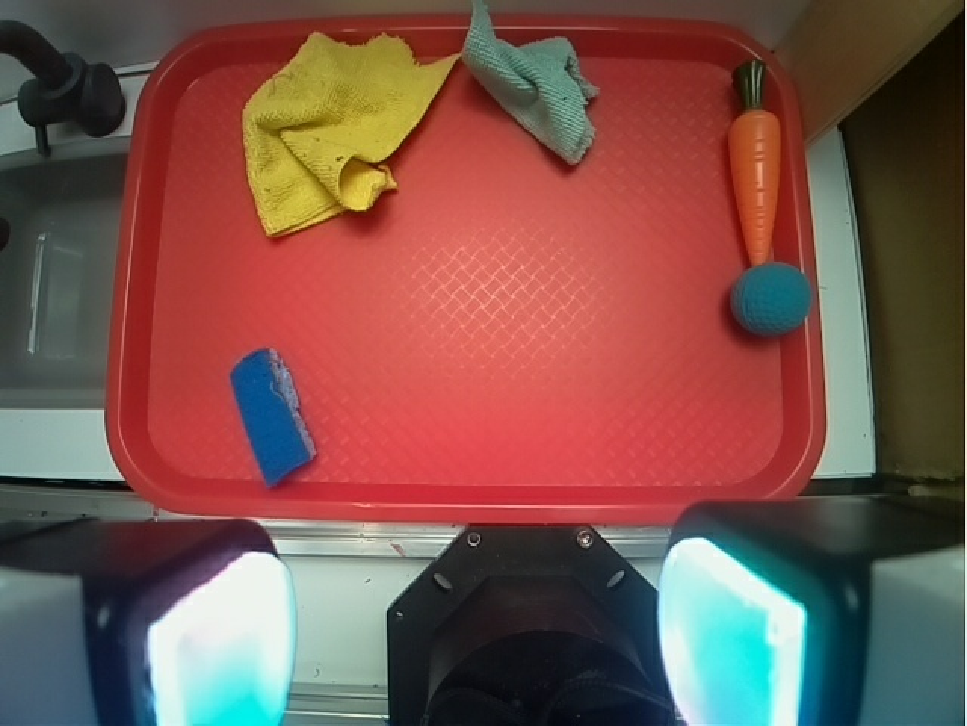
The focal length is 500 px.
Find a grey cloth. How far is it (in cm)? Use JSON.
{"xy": [534, 77], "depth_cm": 28.2}
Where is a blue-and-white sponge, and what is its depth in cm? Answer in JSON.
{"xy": [274, 415], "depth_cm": 28.0}
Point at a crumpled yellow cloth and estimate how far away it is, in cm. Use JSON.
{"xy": [331, 133], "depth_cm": 30.0}
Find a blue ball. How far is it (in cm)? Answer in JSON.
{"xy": [769, 298], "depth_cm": 27.1}
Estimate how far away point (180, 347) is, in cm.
29.8
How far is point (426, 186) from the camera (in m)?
0.306
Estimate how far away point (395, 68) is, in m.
0.305
